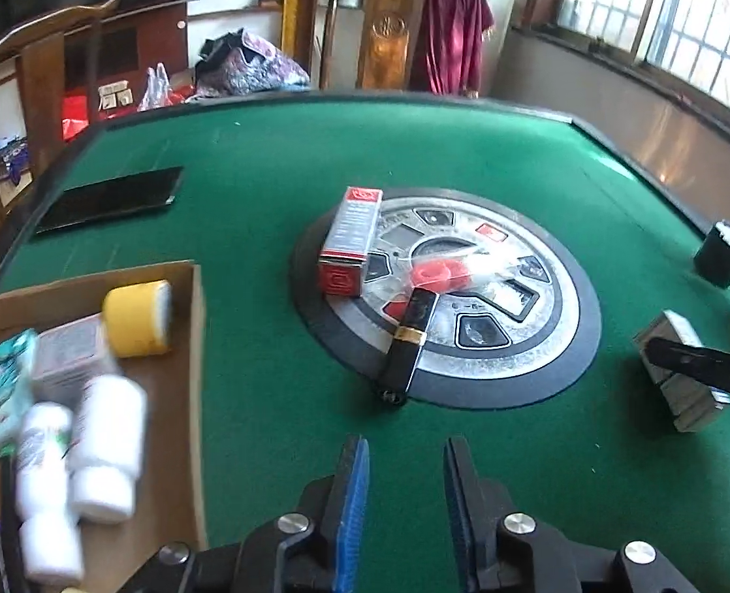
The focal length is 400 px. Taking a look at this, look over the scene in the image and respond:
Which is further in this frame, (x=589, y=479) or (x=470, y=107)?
(x=470, y=107)

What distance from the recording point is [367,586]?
13.5 cm

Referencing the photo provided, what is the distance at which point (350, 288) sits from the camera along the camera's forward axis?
0.249m

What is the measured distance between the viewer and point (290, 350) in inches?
8.82

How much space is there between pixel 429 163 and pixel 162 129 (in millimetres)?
363

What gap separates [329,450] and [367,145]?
0.352m

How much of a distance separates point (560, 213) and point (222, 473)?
373 mm

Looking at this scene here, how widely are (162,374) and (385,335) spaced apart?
13.0cm

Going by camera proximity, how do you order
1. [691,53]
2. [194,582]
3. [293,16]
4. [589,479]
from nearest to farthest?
[194,582] → [589,479] → [691,53] → [293,16]

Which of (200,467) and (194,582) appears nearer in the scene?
(194,582)

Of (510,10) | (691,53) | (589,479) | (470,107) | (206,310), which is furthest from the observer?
(510,10)

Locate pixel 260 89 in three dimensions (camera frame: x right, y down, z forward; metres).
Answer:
(-0.475, -0.916, 1.571)

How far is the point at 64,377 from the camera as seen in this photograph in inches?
6.16

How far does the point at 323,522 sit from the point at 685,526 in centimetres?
21.6

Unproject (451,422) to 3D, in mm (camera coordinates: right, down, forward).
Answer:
(44, 64, 196)

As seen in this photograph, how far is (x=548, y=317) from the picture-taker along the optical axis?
0.255 meters

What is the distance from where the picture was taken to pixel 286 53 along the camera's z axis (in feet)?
5.836

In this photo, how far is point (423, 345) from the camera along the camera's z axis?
21.2 cm

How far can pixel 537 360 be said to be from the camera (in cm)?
22.8

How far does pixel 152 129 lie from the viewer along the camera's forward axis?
0.475 meters

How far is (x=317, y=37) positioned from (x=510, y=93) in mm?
1034

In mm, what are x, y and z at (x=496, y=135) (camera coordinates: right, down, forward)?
(177, -229, 509)
